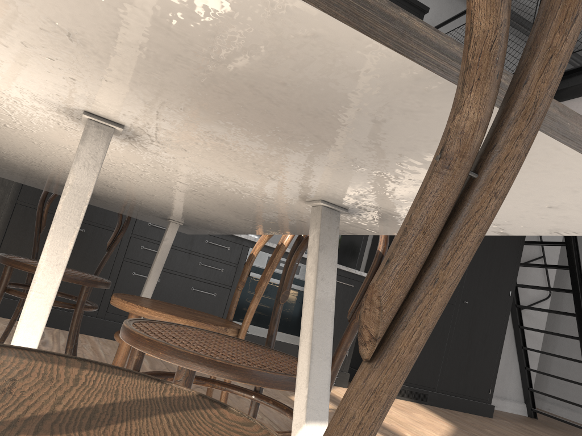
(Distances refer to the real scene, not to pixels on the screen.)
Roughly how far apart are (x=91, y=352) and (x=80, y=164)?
7.93 ft

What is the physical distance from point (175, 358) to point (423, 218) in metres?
0.70

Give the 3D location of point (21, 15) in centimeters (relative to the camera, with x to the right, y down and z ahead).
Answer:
(-22, -17, 42)

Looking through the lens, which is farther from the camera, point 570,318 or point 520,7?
point 570,318

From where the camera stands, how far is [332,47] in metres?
0.34

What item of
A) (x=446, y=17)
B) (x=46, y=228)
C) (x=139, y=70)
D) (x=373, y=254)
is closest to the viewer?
(x=139, y=70)

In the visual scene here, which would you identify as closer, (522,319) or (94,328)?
(94,328)

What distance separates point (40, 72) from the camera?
562 mm

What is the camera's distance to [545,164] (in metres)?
0.43

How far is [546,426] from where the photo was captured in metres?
5.37

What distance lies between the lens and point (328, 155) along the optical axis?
0.57 m

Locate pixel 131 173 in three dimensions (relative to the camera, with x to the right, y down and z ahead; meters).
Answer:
(-0.34, -0.11, 1.09)

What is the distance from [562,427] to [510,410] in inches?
24.0

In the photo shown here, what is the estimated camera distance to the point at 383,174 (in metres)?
0.59

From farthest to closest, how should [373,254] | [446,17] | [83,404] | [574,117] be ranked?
[446,17] → [373,254] → [83,404] → [574,117]

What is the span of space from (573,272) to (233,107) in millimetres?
5303

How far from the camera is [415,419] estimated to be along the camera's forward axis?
3.55 meters

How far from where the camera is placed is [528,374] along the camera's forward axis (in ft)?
18.9

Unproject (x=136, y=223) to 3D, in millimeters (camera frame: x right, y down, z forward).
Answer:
(-1061, 11, 3464)

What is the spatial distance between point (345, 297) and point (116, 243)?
227cm

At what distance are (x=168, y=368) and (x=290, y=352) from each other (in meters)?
1.22

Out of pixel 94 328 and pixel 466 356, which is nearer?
pixel 94 328

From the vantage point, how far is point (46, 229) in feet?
10.6
